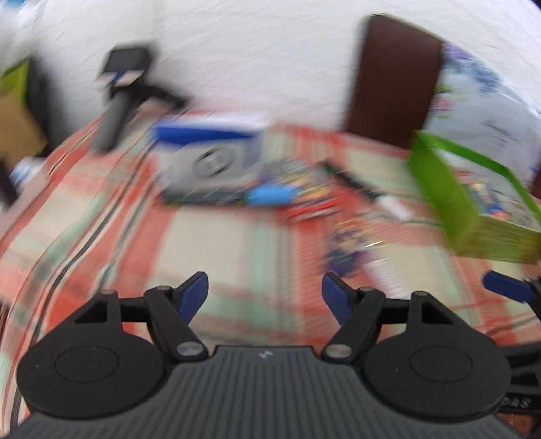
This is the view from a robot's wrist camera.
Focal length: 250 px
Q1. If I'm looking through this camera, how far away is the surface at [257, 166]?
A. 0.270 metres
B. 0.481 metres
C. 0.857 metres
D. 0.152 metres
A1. A

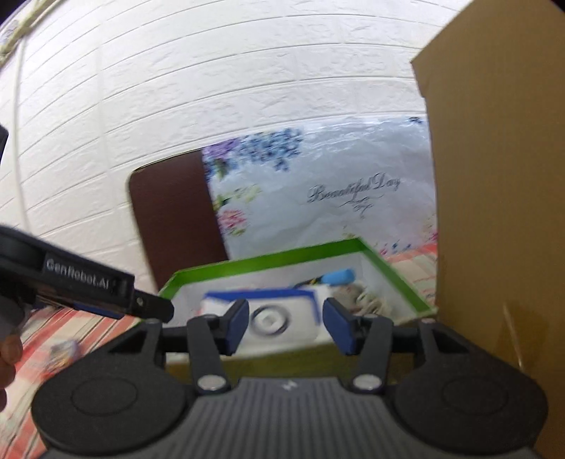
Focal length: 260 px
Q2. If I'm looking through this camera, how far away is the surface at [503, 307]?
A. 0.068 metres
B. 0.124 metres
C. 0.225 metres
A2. B

